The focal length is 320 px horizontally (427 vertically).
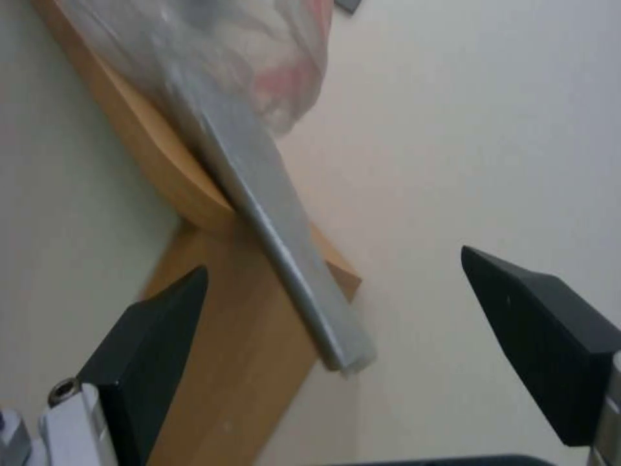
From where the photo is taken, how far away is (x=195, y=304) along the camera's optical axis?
0.372 feet

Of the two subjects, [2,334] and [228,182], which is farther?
[2,334]

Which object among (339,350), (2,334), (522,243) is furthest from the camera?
(522,243)

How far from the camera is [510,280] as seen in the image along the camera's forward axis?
0.303ft

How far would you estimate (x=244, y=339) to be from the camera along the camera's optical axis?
0.243m

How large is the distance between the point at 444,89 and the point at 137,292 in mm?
438

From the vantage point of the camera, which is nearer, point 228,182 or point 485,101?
point 228,182

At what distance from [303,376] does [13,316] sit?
0.333 m

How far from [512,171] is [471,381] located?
0.674 ft

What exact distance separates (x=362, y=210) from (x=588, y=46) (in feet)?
1.041

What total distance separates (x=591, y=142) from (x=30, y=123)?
0.548 m

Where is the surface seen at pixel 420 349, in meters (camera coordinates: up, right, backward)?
(-0.112, 0.141, -0.405)

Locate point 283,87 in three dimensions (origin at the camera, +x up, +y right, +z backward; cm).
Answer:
(8.2, -2.0, -23.3)

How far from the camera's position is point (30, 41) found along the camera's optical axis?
216 millimetres

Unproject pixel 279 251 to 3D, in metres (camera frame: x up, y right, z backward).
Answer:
(-0.006, -0.014, -0.144)

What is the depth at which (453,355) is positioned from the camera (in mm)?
389

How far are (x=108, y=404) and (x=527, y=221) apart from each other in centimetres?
44.4

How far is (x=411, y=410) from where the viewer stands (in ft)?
1.304

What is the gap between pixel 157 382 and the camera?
0.288 ft

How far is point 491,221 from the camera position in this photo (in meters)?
0.397

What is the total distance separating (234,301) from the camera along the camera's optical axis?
204 mm

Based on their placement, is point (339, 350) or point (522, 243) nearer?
point (339, 350)

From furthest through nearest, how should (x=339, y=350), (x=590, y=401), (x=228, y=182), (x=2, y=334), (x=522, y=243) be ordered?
(x=522, y=243), (x=2, y=334), (x=228, y=182), (x=339, y=350), (x=590, y=401)
